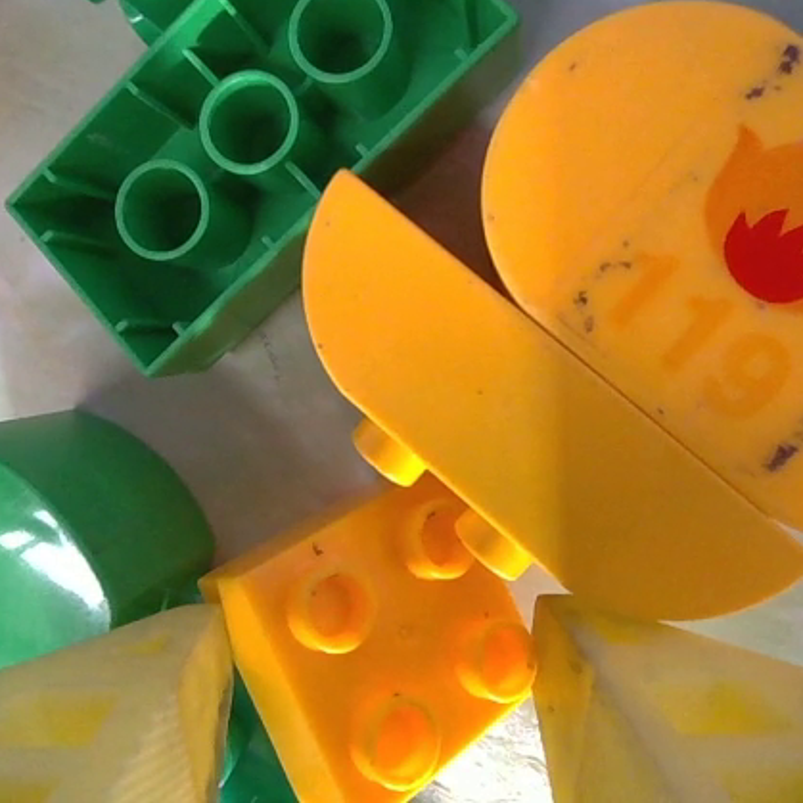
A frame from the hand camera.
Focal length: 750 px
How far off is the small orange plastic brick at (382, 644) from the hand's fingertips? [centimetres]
0.8 cm.
